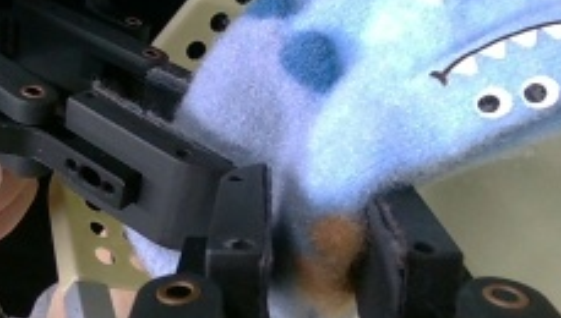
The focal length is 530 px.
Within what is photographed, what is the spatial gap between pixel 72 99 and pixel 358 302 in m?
0.074

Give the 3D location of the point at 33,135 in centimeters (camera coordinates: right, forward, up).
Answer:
(-5.3, 11.1, 0.5)

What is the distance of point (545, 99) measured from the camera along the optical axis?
0.330 ft

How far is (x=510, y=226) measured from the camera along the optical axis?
185 millimetres

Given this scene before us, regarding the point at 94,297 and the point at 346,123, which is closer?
the point at 346,123

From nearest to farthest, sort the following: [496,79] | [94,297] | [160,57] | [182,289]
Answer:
[182,289] → [496,79] → [160,57] → [94,297]

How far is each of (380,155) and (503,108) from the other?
24 mm

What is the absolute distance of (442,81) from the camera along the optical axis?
0.351 feet

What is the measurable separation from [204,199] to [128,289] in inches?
4.37

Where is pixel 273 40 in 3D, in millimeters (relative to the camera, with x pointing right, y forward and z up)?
(-2, 119, 26)

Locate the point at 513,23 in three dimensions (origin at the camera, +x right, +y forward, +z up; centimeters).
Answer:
(4.5, 10.6, 2.7)

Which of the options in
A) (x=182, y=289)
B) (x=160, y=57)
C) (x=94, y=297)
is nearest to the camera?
(x=182, y=289)

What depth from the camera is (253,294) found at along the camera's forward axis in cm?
7.0

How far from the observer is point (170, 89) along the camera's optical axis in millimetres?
137

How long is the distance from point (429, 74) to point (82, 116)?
0.236 feet

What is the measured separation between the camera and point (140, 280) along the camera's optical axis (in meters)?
0.210

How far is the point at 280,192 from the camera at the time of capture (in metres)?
0.114

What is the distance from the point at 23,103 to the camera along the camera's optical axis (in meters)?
0.108

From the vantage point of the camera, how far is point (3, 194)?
0.582 feet

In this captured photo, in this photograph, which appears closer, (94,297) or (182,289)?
(182,289)

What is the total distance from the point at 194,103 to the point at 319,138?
3.3 cm

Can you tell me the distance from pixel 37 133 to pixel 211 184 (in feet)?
0.128
